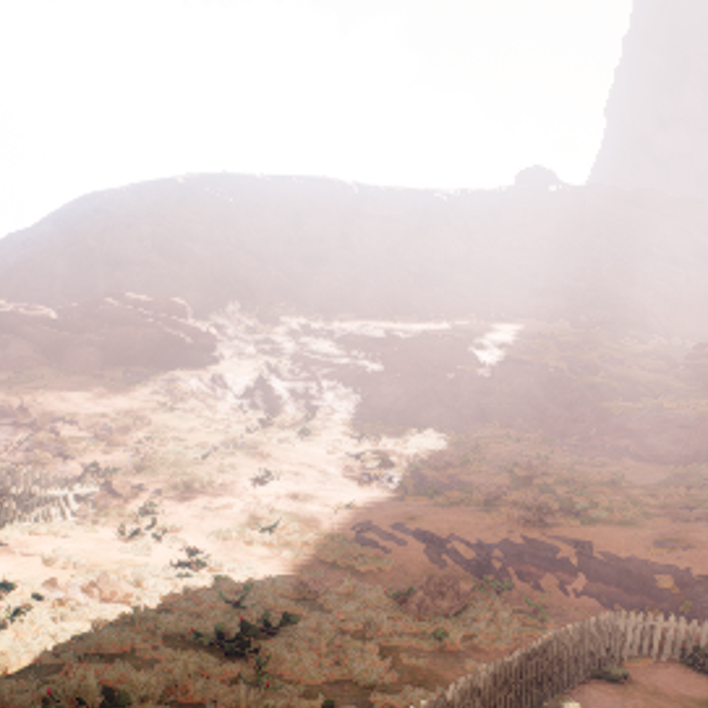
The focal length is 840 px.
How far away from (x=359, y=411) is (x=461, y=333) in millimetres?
11727

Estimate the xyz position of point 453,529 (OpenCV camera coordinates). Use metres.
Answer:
(2.96, 5.12, 23.68)

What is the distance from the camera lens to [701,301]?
6278cm

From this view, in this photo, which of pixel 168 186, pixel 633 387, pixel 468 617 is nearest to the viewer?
pixel 468 617

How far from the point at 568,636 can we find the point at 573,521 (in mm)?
13943

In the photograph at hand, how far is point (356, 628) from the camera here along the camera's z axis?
45.6ft

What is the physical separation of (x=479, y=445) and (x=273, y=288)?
103 ft

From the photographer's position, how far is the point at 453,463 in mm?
32668

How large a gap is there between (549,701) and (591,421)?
30.7m

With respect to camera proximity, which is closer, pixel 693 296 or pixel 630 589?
pixel 630 589

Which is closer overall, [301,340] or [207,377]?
[207,377]

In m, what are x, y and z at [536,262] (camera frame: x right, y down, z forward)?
(15.24, -7.15, 68.79)

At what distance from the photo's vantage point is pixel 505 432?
40996 mm

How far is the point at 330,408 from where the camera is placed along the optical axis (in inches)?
1743

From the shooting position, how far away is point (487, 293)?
216 feet

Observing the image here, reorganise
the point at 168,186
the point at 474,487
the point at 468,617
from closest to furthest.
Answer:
1. the point at 468,617
2. the point at 474,487
3. the point at 168,186

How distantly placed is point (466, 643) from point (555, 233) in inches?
2405

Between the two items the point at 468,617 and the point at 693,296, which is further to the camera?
the point at 693,296

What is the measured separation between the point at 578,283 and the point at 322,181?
24078 millimetres

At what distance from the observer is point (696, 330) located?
59107mm

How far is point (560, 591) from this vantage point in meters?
20.7

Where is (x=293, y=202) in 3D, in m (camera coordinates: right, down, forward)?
(-4.33, -11.87, 72.99)

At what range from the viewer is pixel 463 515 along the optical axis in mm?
24908
